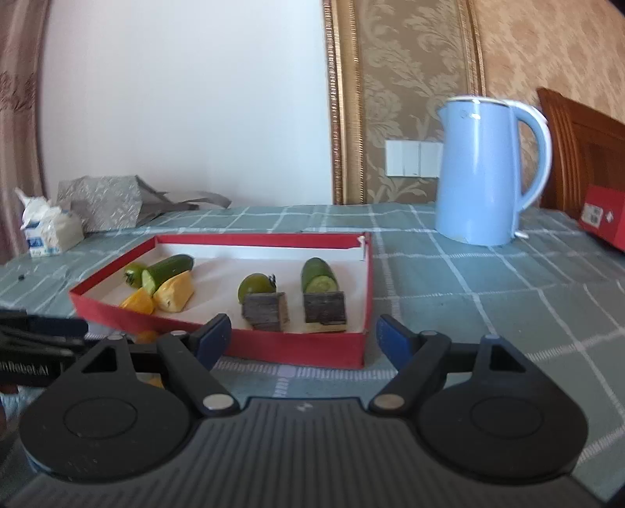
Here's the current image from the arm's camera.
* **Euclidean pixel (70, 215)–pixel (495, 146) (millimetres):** 822
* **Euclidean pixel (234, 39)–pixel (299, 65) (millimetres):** 215
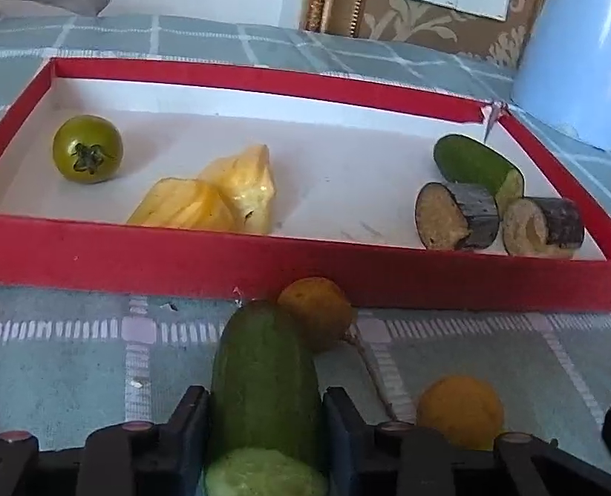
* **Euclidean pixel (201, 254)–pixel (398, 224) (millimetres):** 126
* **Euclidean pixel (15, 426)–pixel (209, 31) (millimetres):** 487
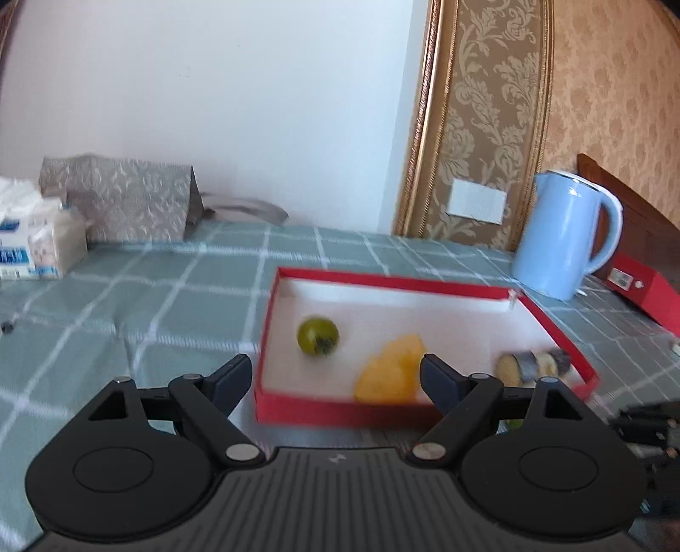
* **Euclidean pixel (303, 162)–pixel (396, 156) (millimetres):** 219
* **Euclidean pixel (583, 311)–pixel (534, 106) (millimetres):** 566
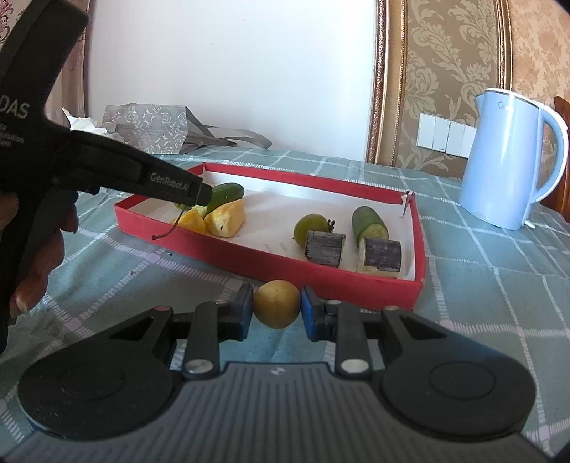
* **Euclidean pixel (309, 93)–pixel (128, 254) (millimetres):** 683
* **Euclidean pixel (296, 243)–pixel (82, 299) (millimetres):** 213
